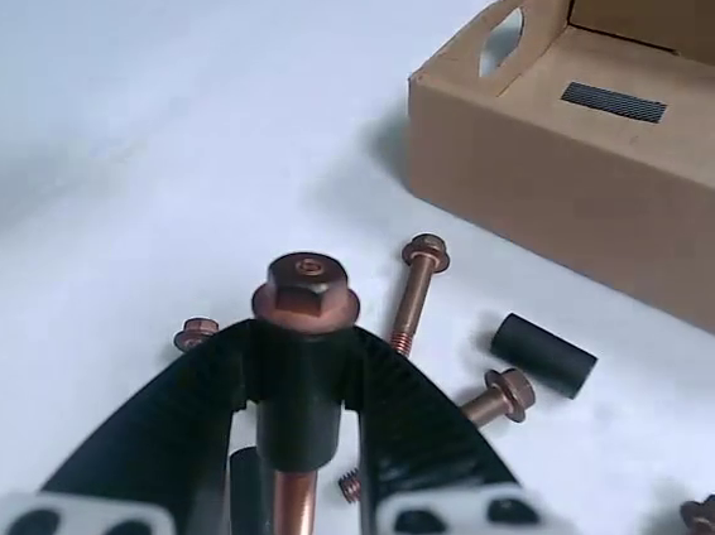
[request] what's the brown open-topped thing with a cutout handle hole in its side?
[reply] A cardboard box
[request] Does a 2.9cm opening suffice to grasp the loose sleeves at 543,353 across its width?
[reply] Yes
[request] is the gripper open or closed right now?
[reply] It's closed around a part held between its fingers.
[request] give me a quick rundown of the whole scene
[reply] A gripper with black fingers is holding a copper-coloured hex flange bolt with a black sleeve on it, above a white surface. More similar bolts and black cylindrical sleeves are scattered below. An open cardboard box sits at the upper right.
